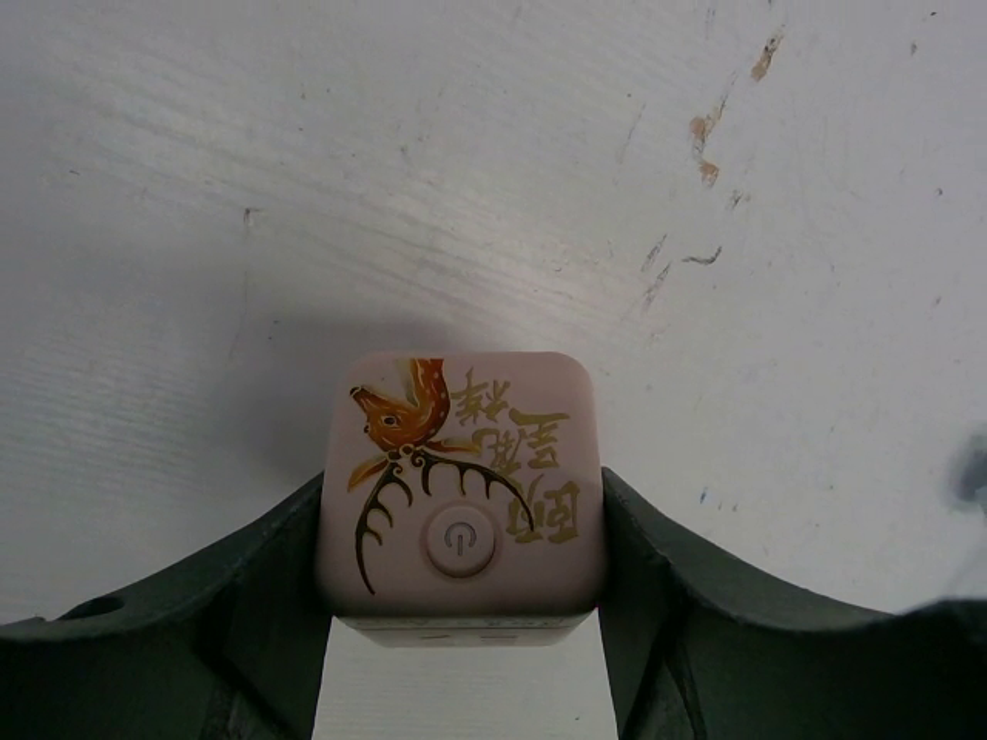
Right now, the pink cube @ (464, 447) is 3 cm from the gripper tips.
